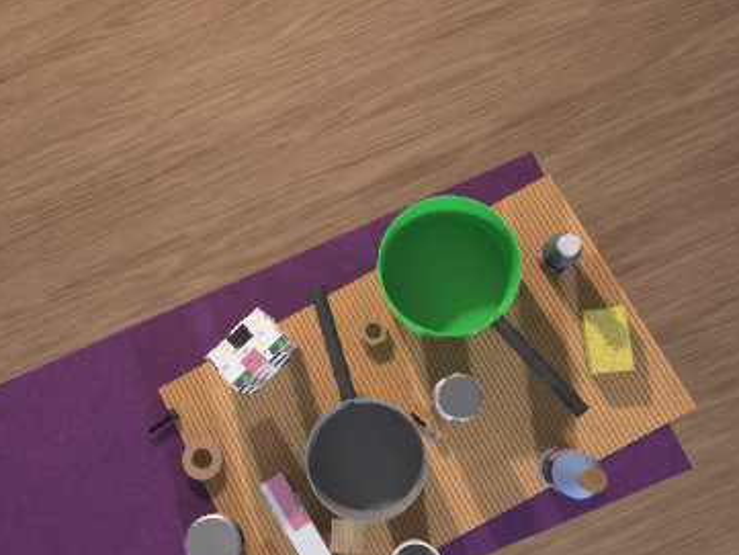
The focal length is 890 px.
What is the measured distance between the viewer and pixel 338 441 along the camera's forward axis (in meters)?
1.340

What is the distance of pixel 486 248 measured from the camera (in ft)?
4.519

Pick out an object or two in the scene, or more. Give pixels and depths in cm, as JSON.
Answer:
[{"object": "bottle", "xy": [572, 472], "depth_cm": 115.7}, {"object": "pot", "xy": [459, 279], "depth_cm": 137.1}, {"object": "box", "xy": [301, 529], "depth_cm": 129.0}, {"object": "sponge", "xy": [606, 340], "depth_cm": 132.0}]

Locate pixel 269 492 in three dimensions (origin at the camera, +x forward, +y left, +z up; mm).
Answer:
(1298, 147, -314)

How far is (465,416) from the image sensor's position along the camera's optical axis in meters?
1.224

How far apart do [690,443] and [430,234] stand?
1020 millimetres

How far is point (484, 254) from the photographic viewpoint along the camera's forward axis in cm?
137.6

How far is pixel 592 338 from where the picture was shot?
132.1 cm

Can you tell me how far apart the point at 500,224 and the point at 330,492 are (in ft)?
1.534

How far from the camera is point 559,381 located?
121.4 cm

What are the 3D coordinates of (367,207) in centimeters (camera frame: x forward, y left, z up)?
(216.6, 0.6, 17.0)

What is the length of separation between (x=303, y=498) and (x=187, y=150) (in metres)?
1.143

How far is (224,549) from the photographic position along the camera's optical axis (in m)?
1.291

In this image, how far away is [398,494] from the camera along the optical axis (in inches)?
52.23

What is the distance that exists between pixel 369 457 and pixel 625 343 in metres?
0.407
